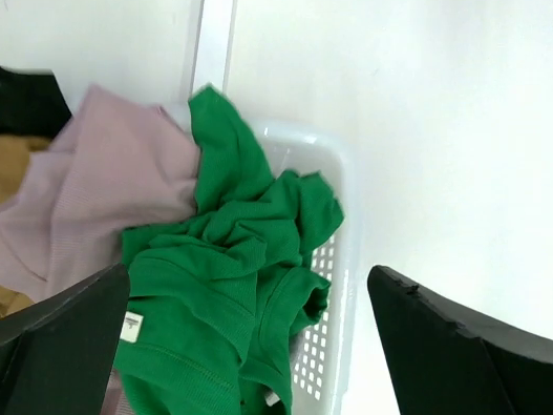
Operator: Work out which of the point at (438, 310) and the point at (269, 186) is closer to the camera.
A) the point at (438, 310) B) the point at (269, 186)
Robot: A
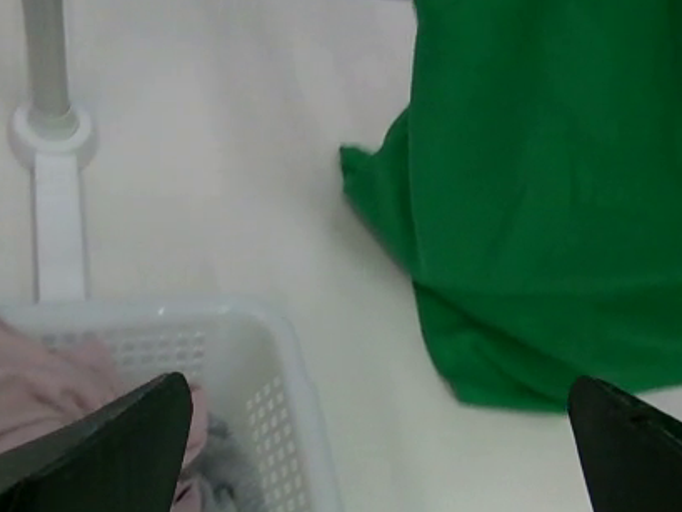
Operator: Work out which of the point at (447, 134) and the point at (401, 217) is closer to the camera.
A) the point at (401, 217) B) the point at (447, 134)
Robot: B
